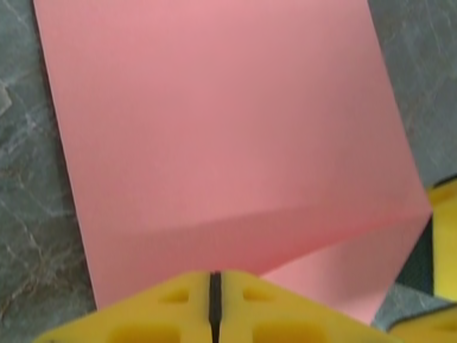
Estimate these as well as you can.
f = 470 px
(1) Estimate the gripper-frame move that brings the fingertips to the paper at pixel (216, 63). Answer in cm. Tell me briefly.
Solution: Approximately 0 centimeters right, 3 centimeters up and 6 centimeters forward.
